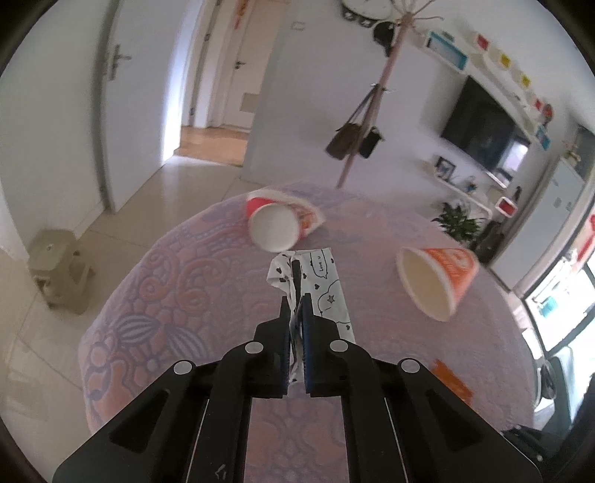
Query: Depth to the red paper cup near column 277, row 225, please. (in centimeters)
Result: 23 cm.
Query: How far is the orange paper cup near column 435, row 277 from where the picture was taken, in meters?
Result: 0.22 m.
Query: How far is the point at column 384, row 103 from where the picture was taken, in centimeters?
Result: 131 cm.
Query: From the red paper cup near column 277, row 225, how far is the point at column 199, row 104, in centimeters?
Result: 310 cm.
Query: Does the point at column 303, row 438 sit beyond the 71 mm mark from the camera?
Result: Yep.
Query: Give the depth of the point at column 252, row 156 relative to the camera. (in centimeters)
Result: 165 cm.
